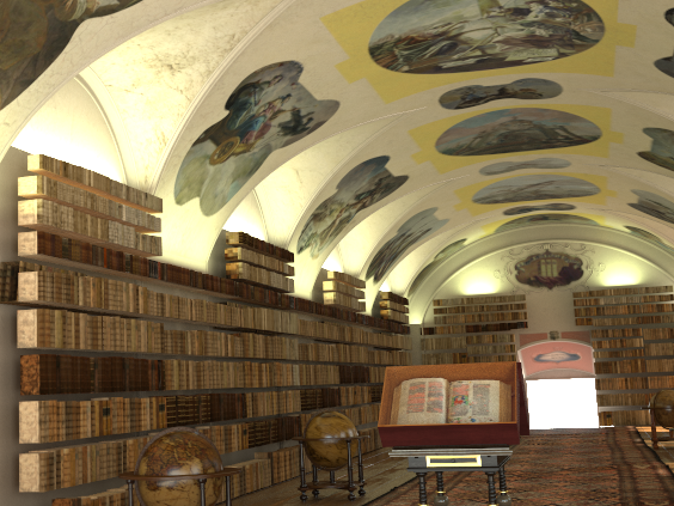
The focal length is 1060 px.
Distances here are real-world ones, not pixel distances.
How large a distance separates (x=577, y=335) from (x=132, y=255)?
90.1 ft

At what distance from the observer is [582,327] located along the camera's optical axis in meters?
40.0

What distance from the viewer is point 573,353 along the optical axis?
41019mm

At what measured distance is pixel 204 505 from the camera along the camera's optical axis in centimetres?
1056

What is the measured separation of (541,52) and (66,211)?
9.46 meters

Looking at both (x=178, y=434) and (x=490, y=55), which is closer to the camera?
(x=178, y=434)

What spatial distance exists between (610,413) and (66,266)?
27564 millimetres

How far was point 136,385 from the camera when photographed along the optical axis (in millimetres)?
15119

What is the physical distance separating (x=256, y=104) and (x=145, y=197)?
9.34 ft

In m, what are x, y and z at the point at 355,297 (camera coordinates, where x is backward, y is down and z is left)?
(-30.83, 1.27, -0.52)

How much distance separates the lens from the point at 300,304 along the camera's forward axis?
80.1 ft

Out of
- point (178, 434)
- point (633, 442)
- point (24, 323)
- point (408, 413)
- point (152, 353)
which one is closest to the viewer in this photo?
point (408, 413)

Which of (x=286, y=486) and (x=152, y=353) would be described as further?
(x=286, y=486)

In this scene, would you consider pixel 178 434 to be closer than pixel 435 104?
Yes

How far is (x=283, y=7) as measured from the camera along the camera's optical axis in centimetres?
1486

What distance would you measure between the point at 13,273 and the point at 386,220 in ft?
61.6

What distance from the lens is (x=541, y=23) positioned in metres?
17.3

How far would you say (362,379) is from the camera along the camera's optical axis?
30.4 meters

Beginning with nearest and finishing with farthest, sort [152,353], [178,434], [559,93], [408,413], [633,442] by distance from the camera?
[408,413] → [178,434] → [152,353] → [559,93] → [633,442]

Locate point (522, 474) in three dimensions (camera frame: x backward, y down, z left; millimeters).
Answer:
(-20472, 4142, -3461)

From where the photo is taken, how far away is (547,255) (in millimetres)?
40530

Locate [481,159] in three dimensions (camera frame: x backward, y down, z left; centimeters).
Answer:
(-2788, -243, -371)

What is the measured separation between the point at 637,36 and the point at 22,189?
1006 cm
